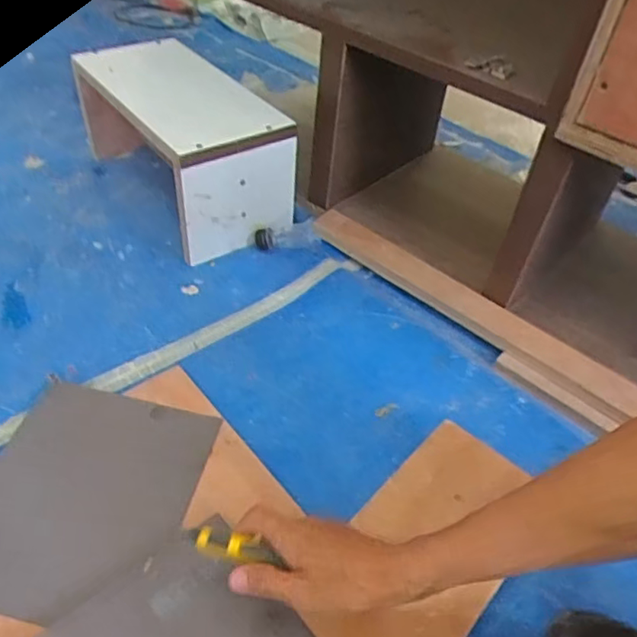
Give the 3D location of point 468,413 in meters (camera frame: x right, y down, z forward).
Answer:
(0.178, 0.113, 0.697)

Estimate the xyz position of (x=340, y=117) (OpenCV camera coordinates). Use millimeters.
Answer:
(37, -345, 1008)

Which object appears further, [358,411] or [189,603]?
[358,411]

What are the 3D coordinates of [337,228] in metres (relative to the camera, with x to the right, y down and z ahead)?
(0.029, -0.137, 0.900)

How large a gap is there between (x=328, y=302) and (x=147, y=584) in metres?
0.43

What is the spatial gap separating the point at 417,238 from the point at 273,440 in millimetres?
404

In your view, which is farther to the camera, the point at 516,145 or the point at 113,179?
the point at 516,145

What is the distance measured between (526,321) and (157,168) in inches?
26.98

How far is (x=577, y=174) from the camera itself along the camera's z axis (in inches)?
27.06

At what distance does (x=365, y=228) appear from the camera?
2.933 feet

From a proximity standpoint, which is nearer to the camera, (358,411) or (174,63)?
(358,411)

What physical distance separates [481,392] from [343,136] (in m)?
0.58

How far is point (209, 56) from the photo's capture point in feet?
5.05

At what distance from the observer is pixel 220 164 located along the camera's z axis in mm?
790

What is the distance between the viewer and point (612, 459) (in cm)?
34.3

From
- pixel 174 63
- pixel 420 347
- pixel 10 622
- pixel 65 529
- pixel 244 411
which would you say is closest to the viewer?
pixel 10 622

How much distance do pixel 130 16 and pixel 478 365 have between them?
58.47 inches

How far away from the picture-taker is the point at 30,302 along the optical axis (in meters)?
0.78

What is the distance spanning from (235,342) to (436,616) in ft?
1.33

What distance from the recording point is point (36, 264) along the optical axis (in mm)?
838

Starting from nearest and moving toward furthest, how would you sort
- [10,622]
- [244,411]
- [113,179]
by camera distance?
[10,622], [244,411], [113,179]

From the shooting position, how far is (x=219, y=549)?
46.7 cm

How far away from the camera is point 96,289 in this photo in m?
0.81
